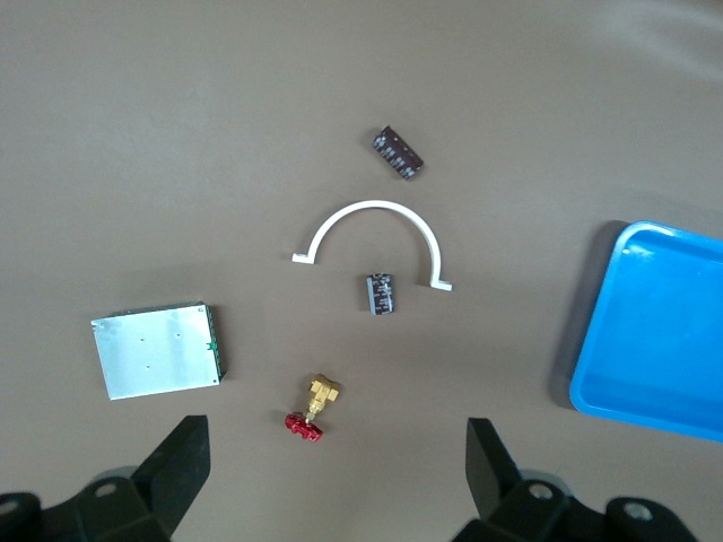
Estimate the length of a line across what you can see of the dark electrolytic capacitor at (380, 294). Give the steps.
Real span ≈ 5.0 cm
Edge pixels: (379, 273), (381, 314)
Span in the image = √((381 - 379)² + (314 - 273)²) = 41 px
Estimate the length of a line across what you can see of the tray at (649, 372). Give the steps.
Real span ≈ 26.1 cm
Edge pixels: (644, 424), (685, 231)
Span in the image = √((685 - 644)² + (424 - 231)²) = 197 px
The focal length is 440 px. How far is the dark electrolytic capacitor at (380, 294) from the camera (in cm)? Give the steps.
Depth = focal length × real span / span in the image = 440 × 5.0 / 41 = 53.7 cm
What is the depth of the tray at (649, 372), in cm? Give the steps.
Depth = focal length × real span / span in the image = 440 × 26.1 / 197 = 58.3 cm
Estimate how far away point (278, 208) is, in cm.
53.4
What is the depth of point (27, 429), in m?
0.544
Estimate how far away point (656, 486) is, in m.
0.638
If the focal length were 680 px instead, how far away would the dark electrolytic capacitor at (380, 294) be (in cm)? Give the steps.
Depth = focal length × real span / span in the image = 680 × 5.0 / 41 = 82.9 cm
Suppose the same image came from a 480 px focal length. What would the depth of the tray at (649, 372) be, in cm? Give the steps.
Depth = focal length × real span / span in the image = 480 × 26.1 / 197 = 63.6 cm
